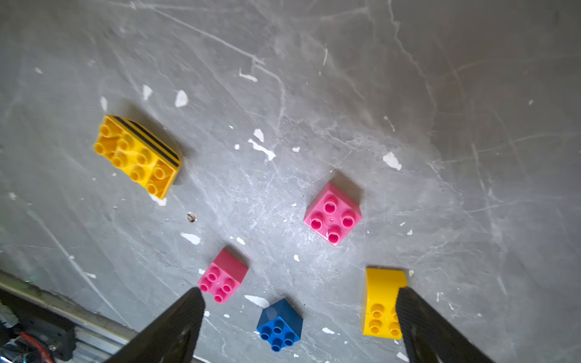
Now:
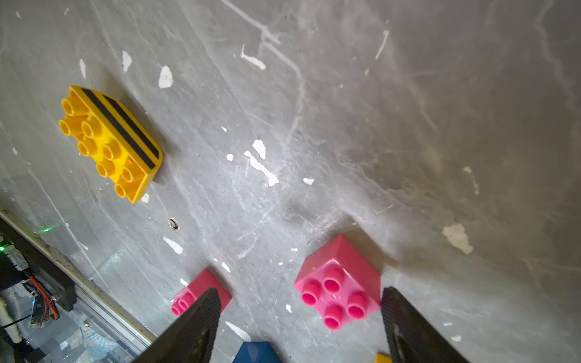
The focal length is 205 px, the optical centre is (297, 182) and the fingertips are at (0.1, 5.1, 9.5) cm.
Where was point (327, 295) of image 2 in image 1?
[327, 219]
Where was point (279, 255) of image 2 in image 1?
[283, 213]
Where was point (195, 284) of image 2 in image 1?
[213, 268]
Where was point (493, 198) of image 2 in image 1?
[403, 131]
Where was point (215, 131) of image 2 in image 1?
[223, 130]
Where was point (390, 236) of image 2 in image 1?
[354, 172]
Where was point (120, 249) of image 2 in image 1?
[134, 262]
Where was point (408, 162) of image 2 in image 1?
[354, 121]
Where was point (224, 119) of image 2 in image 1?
[230, 120]
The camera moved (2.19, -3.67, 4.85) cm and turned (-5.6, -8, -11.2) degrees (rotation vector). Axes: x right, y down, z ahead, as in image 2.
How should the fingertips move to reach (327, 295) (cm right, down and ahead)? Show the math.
Match in image 1: (327, 219)
Lens distortion: small
Without the rotation = (327, 219) rotated by (5.6, 8, 11.2) degrees = (350, 207)
Shift in y = 207 - 295 = -88 px
Pixels from centre = 207 - 182 = 25 px
Depth = (focal length · move down - pixels from centre · move ahead) / shift = (205 · (-3.67) - 25 · 4.85) / (-88) = (-752.35 - 121.25) / (-88) = -873.6 / (-88) = 9.9 cm
Right of the camera ≈ 1.5 cm
Down from the camera ≈ 5.1 cm
Offset = (right, down, depth) - fingertips = (1.5, 5.1, 9.9) - (0.1, 5.1, 9.5) = (1.4, 0.0, 0.4) cm
Between the fingers? yes
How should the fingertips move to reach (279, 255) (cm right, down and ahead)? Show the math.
Match in image 1: (283, 213)
Lens distortion: small
Without the rotation = (283, 213) rotated by (5.6, 8, 11.2) degrees = (308, 192)
Shift in y = 192 - 255 = -63 px
Pixels from centre = 192 - 182 = 10 px
Depth = (focal length · move down - pixels from centre · move ahead) / shift = (205 · (-3.67) - 10 · 4.85) / (-63) = (-752.35 - 48.5) / (-63) = -800.85 / (-63) = 12.7 cm
Right of the camera ≈ -1.1 cm
Down from the camera ≈ 4.2 cm
Offset = (right, down, depth) - fingertips = (-1.1, 4.2, 12.7) - (0.1, 5.1, 9.5) = (-1.2, -0.9, 3.2) cm
Between the fingers? no
